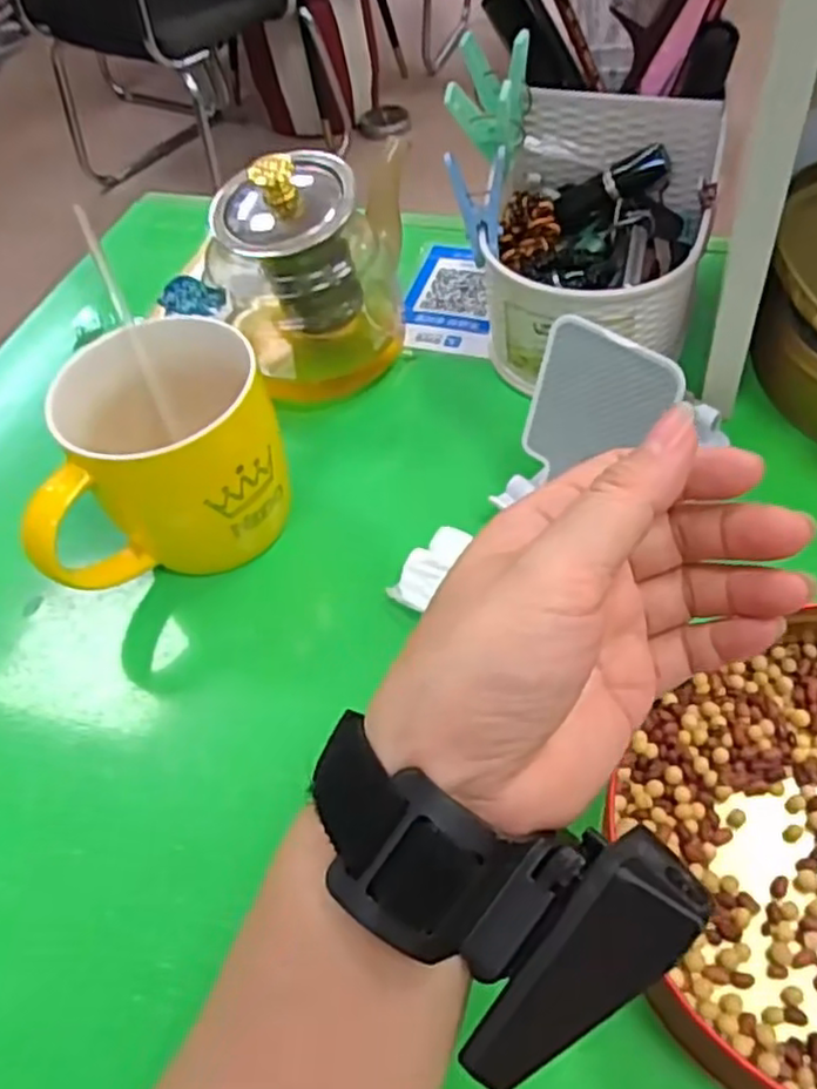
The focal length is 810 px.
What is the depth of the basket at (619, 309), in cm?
42.2
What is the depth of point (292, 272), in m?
0.39
